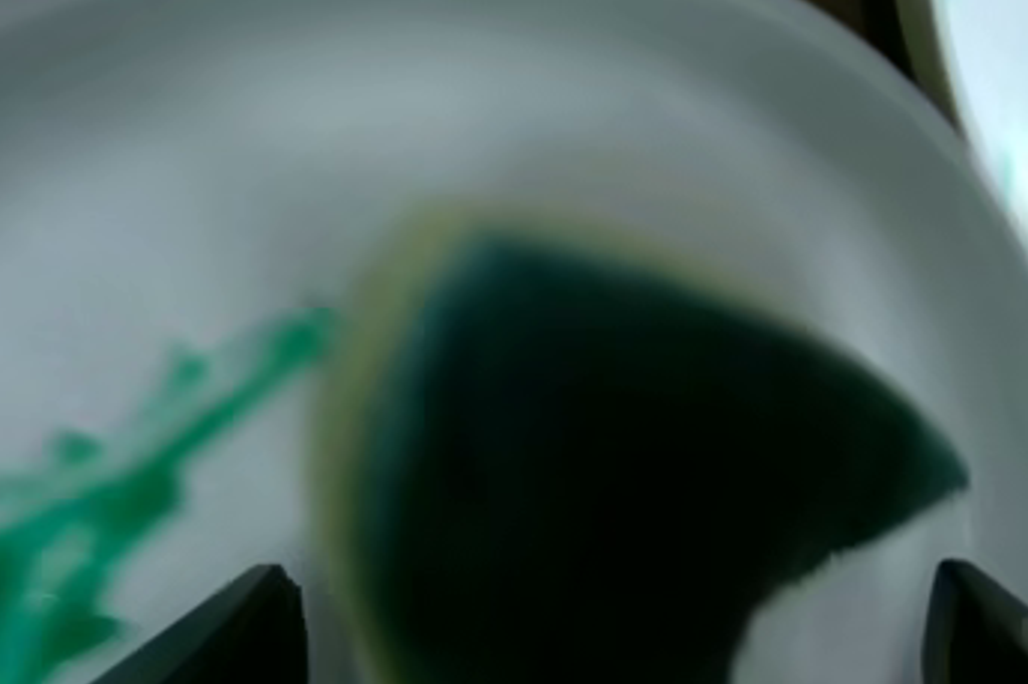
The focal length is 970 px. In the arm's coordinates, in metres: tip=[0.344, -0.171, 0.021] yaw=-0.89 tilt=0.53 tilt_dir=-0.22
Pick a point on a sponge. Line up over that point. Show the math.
Sponge: pixel (611, 452)
Where the gripper would land: (504, 505)
Gap right in the picture ≈ 0.016 m
Gap up in the picture ≈ 0.005 m
Picture right, in the arm's axes = (cos(yaw), sin(yaw)) = (cos(-0.89), sin(-0.89)) = (0.629, -0.777)
Picture up, in the arm's axes = (-sin(yaw), cos(yaw)) = (0.777, 0.629)
Move = gap right * picture right + gap up * picture up = 0.016 * (0.629, -0.777) + 0.005 * (0.777, 0.629) = (0.014, -0.009) m
New position = tip + move = (0.344, -0.171) + (0.014, -0.009) = (0.358, -0.180) m
Distance to move = sqrt(0.014^2 + (-0.009)^2) = 0.017 m
Lined up to begin with (within 0.02 m)? 0.017 < 0.02, so yes
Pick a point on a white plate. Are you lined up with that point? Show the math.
White plate: pixel (82, 162)
Where the gripper would land: (504, 505)
Gap right in the picture ≈ -0.044 m
Gap up in the picture ≈ 0.044 m
Picture right, in the arm's axes = (cos(yaw), sin(yaw)) = (cos(-0.89), sin(-0.89)) = (0.629, -0.777)
Picture up, in the arm's axes = (-sin(yaw), cos(yaw)) = (0.777, 0.629)
Move = gap right * picture right + gap up * picture up = -0.044 * (0.629, -0.777) + 0.044 * (0.777, 0.629) = (0.007, 0.062) m
New position = tip + move = (0.344, -0.171) + (0.007, 0.062) = (0.351, -0.109) m
Distance to move = sqrt(0.007^2 + 0.062^2) = 0.062 m
Lined up (within 0.02 m)? 0.062 >= 0.02, so no
